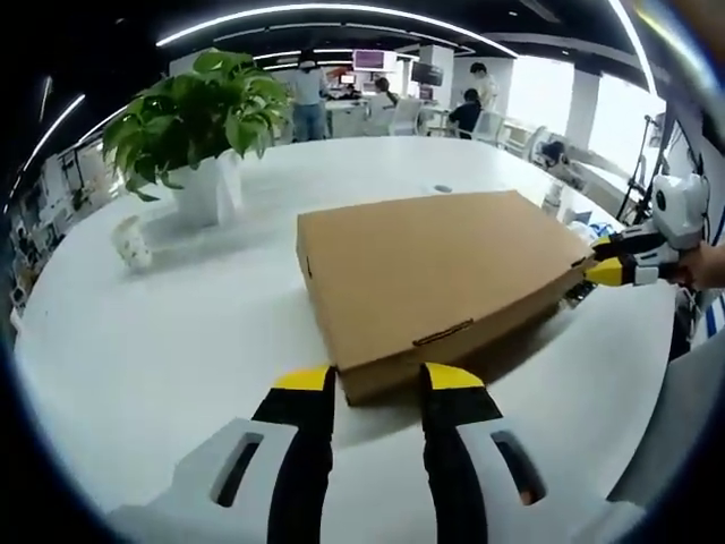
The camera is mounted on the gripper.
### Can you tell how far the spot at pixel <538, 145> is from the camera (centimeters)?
About 340.7 centimeters

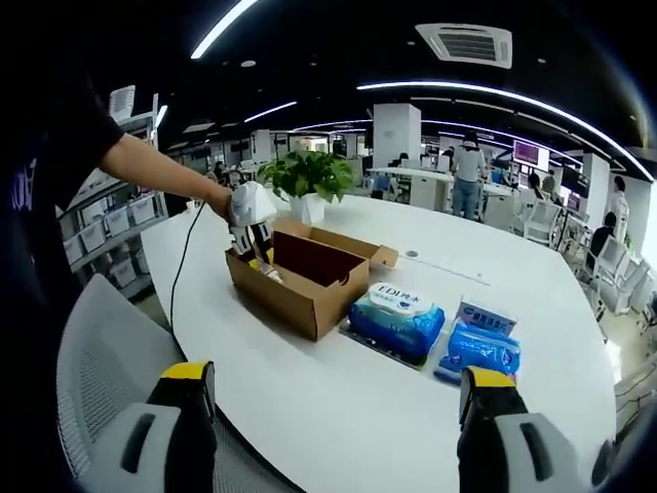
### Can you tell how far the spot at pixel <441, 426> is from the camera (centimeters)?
About 20.0 centimeters

